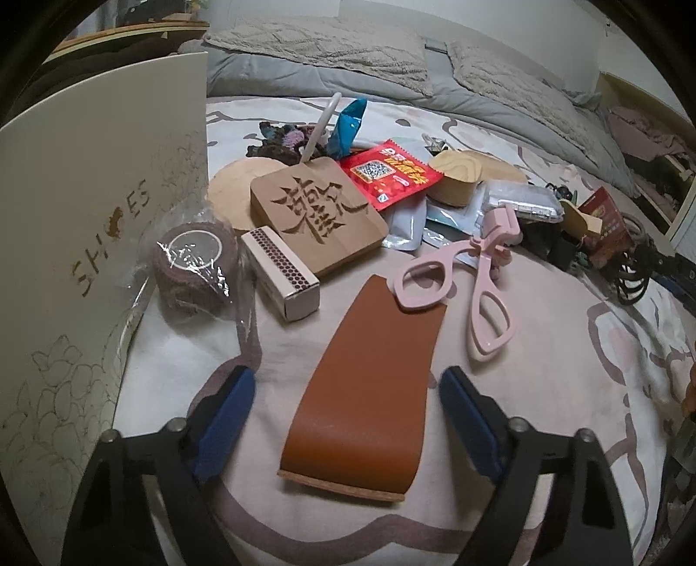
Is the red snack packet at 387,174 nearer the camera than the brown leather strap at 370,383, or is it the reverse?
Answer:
brown leather strap
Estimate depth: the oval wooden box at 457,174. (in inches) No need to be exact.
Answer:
7
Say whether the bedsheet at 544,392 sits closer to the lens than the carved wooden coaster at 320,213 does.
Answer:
yes
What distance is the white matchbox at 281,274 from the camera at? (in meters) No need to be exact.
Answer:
0.12
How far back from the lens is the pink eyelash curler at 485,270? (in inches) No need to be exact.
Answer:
6
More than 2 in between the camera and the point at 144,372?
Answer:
yes
